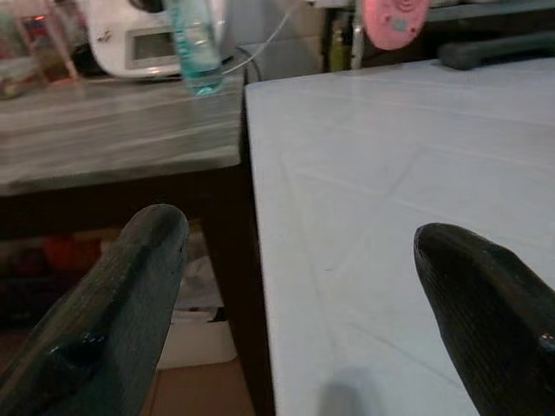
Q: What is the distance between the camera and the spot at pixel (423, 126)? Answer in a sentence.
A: The spot at pixel (423, 126) is at a depth of 39 cm.
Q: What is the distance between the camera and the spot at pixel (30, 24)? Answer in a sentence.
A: The spot at pixel (30, 24) is at a depth of 73 cm.
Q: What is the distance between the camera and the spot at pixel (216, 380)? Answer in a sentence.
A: The spot at pixel (216, 380) is at a depth of 85 cm.
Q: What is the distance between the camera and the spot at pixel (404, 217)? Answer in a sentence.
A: The spot at pixel (404, 217) is at a depth of 25 cm.
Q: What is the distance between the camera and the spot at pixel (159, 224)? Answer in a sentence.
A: The spot at pixel (159, 224) is at a depth of 9 cm.
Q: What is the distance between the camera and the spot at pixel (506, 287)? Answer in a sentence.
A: The spot at pixel (506, 287) is at a depth of 7 cm.
